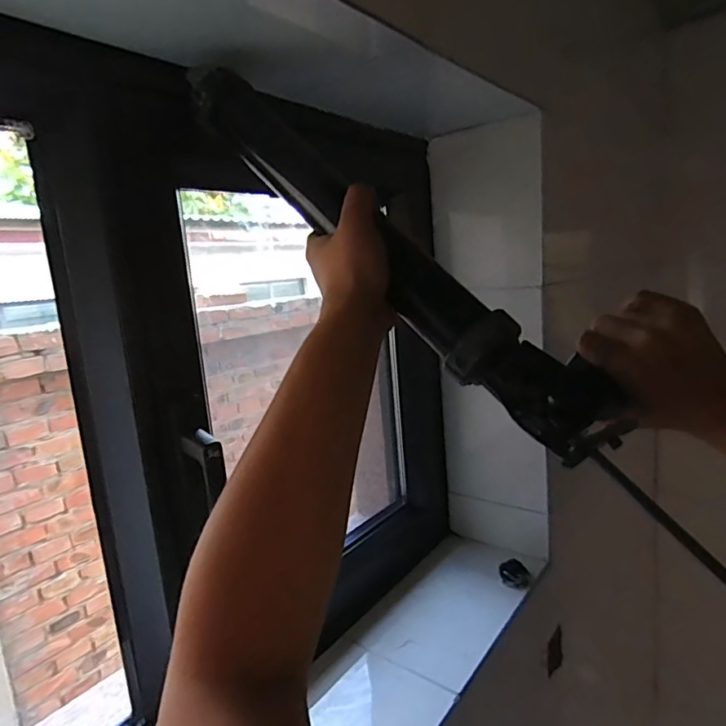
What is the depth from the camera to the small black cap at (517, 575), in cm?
86.5
